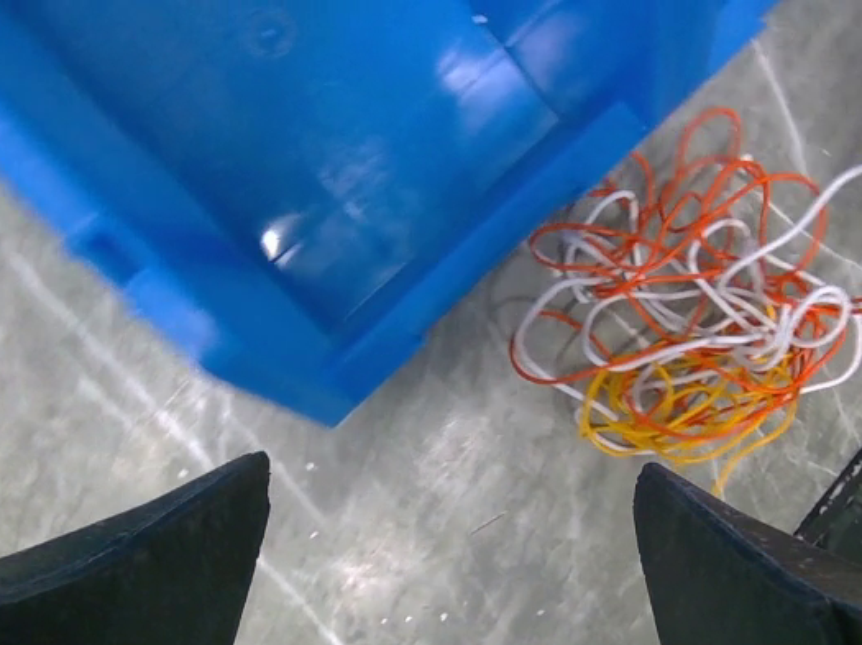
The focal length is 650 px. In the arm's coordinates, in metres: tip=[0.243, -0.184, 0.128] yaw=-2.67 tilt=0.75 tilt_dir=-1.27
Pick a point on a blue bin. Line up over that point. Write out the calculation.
Blue bin: pixel (293, 176)
Where the gripper would land: (418, 399)
Error right in the image ~ -0.047 m
Error up in the image ~ 0.086 m
Image right, in the arm's axes = (cos(yaw), sin(yaw)) = (cos(-2.67), sin(-2.67)) = (-0.891, -0.454)
Image up, in the arm's axes = (-sin(yaw), cos(yaw)) = (0.454, -0.891)
Move = error right * image right + error up * image up = -0.047 * (-0.891, -0.454) + 0.086 * (0.454, -0.891) = (0.081, -0.055) m
Goal = tip + move = (0.243, -0.184) + (0.081, -0.055) = (0.324, -0.239) m
Length of the move = sqrt(0.081**2 + (-0.055)**2) = 0.098 m
Lined up already (within 0.02 m)? 0.098 >= 0.02, so no
